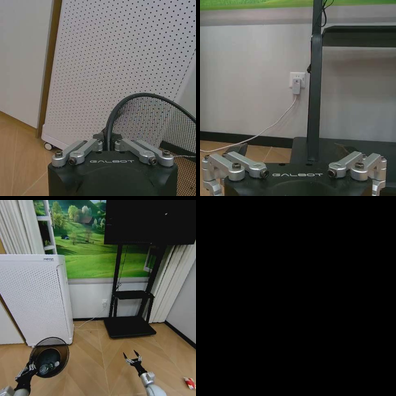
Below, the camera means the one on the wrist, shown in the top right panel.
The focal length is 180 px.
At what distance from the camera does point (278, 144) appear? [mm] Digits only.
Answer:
1062
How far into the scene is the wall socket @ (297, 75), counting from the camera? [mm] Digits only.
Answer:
1018
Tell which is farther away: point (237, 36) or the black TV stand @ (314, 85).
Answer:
point (237, 36)
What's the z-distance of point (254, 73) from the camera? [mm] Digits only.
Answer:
1043
